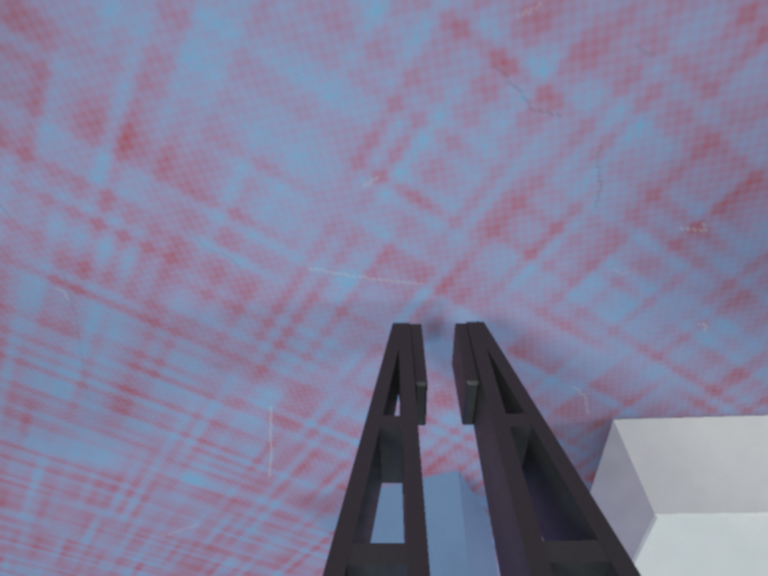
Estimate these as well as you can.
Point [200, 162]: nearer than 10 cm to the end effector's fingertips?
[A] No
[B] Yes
[B]

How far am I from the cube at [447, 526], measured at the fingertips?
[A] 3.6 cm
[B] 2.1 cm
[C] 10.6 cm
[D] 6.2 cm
[D]

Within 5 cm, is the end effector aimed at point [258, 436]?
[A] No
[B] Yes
[A]

